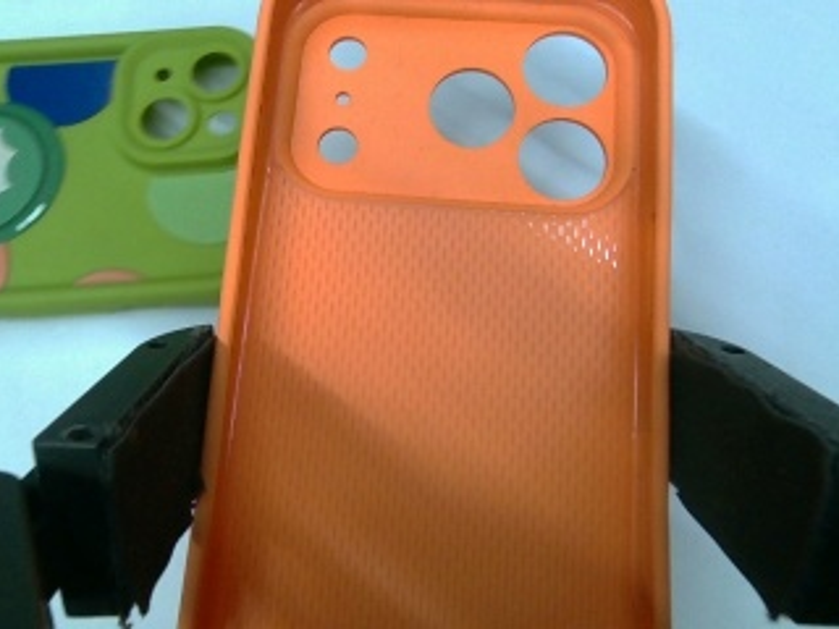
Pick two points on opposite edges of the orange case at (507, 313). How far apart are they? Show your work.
True size ≈ 6.7 cm
Opposite edges: (220, 312), (666, 314)
Apparent size = √((666 − 220)² + (314 − 312)²) = 446 px
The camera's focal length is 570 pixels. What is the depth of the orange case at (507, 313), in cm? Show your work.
Distance from the camera = focal length × true size / apparent size = 570 × 6.7 / 446 = 8.6 cm
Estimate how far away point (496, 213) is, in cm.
9.3
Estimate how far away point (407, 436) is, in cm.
8.7
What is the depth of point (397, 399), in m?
0.088
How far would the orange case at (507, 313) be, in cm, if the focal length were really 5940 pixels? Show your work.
Distance from the camera = focal length × true size / apparent size = 5940 × 6.7 / 446 = 89.2 cm
